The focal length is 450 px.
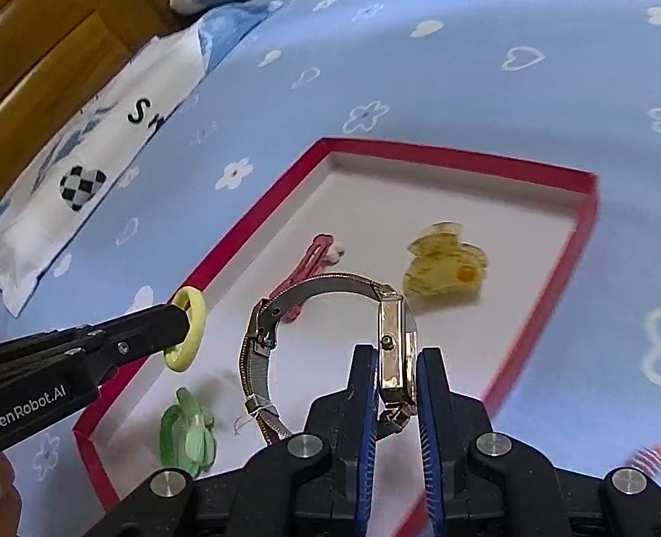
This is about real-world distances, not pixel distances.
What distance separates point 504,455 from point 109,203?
60.1 centimetres

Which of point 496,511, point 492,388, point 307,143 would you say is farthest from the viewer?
point 307,143

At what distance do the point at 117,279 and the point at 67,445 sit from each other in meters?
0.175

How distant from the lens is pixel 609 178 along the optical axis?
0.209 meters

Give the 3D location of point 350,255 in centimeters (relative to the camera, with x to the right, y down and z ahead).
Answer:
(1.2, -0.8, 27.7)

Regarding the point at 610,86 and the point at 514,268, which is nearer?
the point at 514,268

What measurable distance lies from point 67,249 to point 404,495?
0.558 meters

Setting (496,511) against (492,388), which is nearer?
(496,511)

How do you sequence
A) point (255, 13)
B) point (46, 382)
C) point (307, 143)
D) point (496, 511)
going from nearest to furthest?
1. point (496, 511)
2. point (46, 382)
3. point (307, 143)
4. point (255, 13)

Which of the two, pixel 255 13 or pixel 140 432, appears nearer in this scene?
pixel 140 432

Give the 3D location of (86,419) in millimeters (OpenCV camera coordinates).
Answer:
(-169, 103, 261)

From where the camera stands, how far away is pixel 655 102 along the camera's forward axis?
0.218 metres

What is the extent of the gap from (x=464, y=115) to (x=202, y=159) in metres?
0.301

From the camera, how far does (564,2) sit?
33.4 centimetres

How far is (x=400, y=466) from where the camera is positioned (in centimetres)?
17.9

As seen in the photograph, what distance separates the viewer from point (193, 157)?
0.493m

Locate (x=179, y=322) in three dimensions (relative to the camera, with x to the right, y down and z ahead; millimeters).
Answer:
(-70, 25, 199)

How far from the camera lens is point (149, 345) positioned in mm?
186

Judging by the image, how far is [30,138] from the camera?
810 millimetres

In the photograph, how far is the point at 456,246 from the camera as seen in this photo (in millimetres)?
207

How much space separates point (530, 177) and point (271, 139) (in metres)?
0.272

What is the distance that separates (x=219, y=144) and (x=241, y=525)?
463mm

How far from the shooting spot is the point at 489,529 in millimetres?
64
